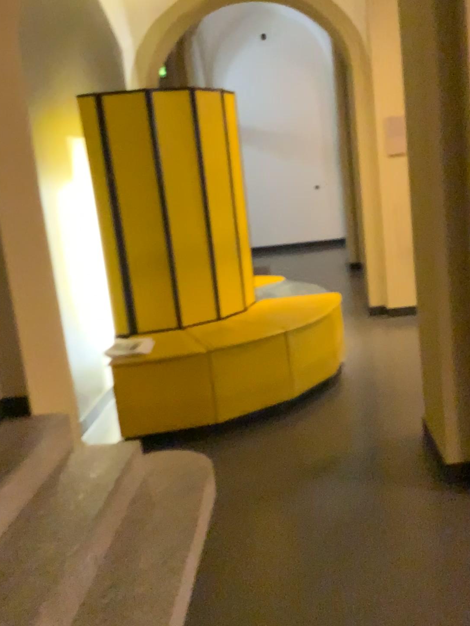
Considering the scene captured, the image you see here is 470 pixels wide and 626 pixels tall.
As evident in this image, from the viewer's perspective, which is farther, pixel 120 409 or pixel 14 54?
pixel 120 409

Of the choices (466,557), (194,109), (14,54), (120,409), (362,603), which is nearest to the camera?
(362,603)

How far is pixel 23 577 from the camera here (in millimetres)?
2113

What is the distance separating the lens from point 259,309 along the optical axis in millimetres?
4381

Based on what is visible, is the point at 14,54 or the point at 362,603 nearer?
the point at 362,603

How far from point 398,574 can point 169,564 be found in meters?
0.79

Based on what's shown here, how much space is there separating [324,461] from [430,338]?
84 centimetres

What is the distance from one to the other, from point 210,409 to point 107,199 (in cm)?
137

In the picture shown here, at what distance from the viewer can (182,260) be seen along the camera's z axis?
4.28 m

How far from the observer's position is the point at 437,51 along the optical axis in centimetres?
258

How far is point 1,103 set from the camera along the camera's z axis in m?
3.09

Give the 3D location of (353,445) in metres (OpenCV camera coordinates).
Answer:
(0.60, 0.67, 3.53)

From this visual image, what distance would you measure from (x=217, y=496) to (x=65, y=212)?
6.67 feet

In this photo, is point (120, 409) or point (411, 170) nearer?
point (411, 170)

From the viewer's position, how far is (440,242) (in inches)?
110

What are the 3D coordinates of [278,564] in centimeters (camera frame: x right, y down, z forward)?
(16, 92, 257)

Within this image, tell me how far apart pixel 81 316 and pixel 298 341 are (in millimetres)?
1306

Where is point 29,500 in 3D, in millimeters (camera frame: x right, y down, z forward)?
(-752, 687, 2595)

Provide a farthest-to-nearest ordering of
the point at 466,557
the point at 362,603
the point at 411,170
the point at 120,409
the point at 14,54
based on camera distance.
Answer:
1. the point at 120,409
2. the point at 14,54
3. the point at 411,170
4. the point at 466,557
5. the point at 362,603

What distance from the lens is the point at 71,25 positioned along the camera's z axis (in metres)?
4.44

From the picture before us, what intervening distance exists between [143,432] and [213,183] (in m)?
1.63

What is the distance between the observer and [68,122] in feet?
14.2

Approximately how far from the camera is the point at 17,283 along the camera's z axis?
3.09 m
